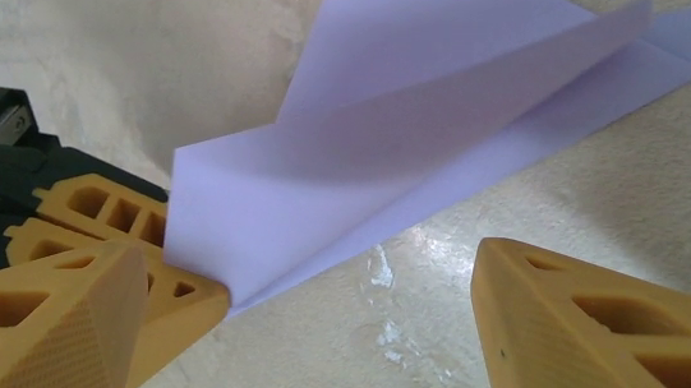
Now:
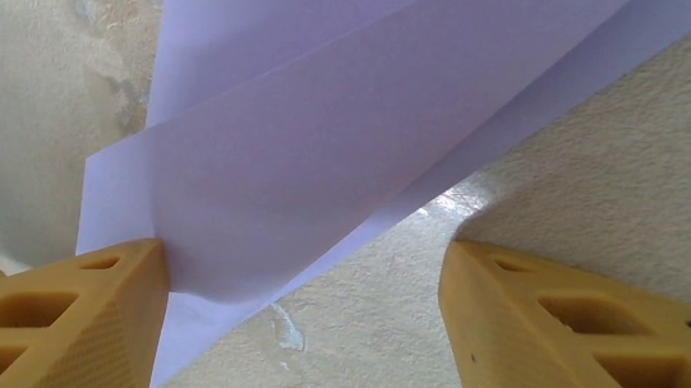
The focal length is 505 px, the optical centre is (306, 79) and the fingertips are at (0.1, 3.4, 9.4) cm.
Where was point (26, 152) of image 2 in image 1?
[205, 96]
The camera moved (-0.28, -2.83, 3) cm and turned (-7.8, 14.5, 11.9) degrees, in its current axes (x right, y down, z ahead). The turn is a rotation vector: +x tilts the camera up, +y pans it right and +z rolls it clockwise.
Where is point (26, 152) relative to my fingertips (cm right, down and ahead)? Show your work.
Same point in image 1: (205, 96)
Lens distortion: small
Without the rotation = (205, 96) rotated by (7.8, -14.5, -11.9) degrees = (61, 62)
Parallax in y = 62 - 152 = -90 px
Pixels from centre = 62 - 79 = -17 px
Depth = (focal length × move down - pixels from centre × move ahead) / parallax = (505 × (-2.83) - (-17) × 3) / (-90) = (-1429.15 - (-51)) / (-90) = -1378.15 / (-90) = 15.3 cm
Right of the camera = (x - centre x) × depth / focal length = (26 - 306) × 15.3 / 505 = -8.5 cm
Down from the camera = (y - centre y) × depth / focal length = (152 - 79) × 15.3 / 505 = 2.2 cm
From the fingertips = (right, down, depth) - fingertips = (-8.5, 2.2, 15.3) - (0.1, 3.4, 9.4) = (-8.6, -1.2, 5.9) cm
Between the fingers? no
